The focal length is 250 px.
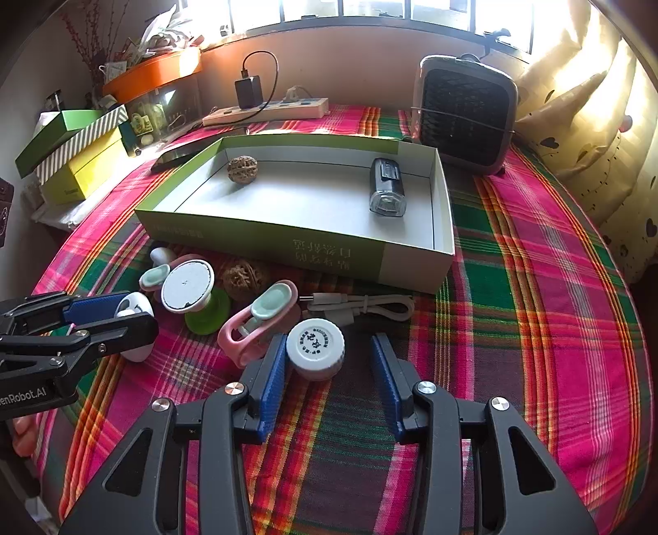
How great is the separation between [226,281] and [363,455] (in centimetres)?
11.4

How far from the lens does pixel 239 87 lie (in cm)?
36.5

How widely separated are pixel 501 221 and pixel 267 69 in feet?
1.94

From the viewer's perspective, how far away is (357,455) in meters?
0.09

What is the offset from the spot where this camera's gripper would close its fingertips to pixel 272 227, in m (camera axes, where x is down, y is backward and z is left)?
(-0.063, -0.008, 0.031)

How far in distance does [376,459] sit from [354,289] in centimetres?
9.5

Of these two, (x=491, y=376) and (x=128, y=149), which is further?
(x=128, y=149)

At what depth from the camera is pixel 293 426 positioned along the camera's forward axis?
0.10 meters

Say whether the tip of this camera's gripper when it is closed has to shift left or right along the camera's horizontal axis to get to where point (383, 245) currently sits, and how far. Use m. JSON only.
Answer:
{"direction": "right", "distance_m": 0.027}

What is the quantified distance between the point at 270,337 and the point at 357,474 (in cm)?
8.0

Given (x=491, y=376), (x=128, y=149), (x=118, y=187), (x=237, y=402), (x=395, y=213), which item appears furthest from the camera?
(x=128, y=149)

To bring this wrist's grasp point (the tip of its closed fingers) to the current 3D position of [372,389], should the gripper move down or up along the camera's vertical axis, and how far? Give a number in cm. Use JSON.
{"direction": "down", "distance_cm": 1.9}

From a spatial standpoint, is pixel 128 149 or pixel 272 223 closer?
pixel 272 223

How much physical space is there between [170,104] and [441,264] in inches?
26.40

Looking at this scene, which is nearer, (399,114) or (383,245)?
(383,245)

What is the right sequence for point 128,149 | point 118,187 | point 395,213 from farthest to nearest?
point 128,149
point 118,187
point 395,213

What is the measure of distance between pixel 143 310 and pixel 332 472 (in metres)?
0.13

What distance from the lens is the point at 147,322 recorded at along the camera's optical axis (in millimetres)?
112

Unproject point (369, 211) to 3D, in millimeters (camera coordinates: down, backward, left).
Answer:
(-51, -195, -33)

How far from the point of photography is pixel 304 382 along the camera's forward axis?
0.12 m

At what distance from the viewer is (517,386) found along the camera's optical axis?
10.3 cm

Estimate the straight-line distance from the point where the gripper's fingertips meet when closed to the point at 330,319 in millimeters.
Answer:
14

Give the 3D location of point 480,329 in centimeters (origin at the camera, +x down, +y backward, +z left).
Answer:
(3.1, -12.8, -9.1)

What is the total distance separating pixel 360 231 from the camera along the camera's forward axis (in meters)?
0.18

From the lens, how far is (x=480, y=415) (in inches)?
2.46

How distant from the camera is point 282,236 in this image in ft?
0.46

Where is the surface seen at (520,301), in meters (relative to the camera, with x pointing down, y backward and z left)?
(0.017, -0.137, -0.133)
